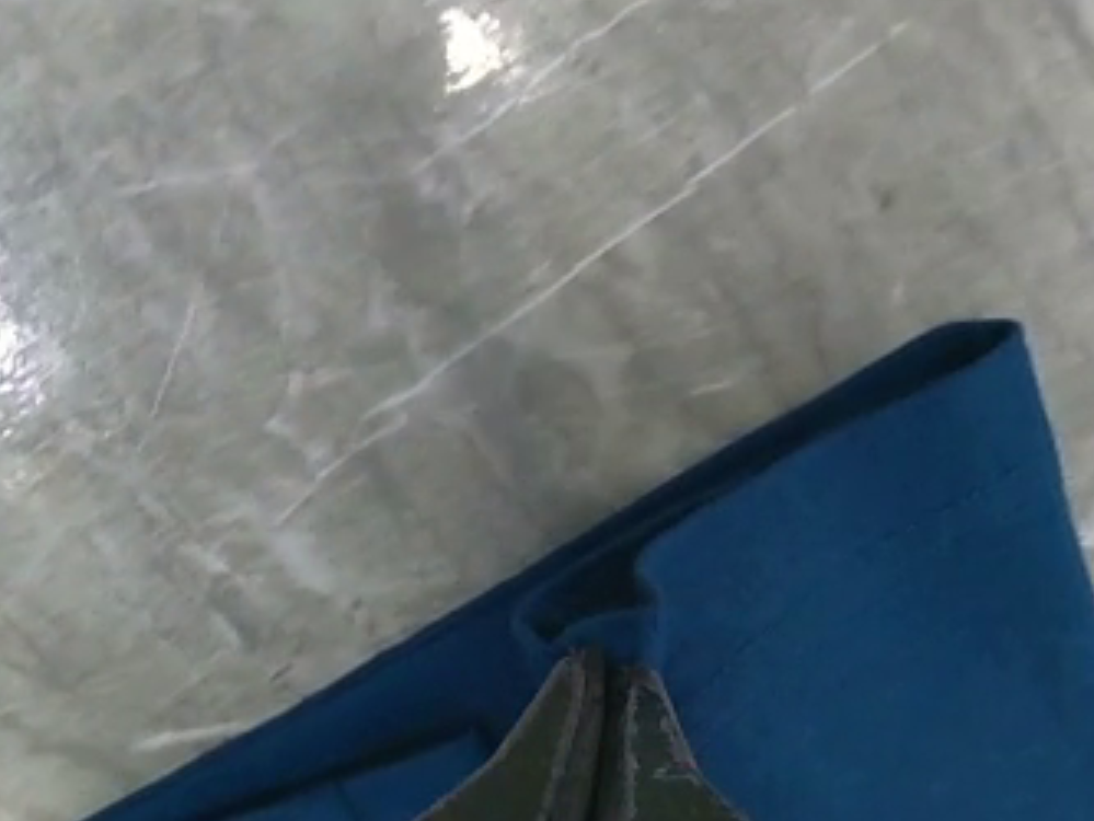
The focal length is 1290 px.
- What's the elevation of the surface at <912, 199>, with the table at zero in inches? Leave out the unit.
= 0.0
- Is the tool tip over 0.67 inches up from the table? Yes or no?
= yes
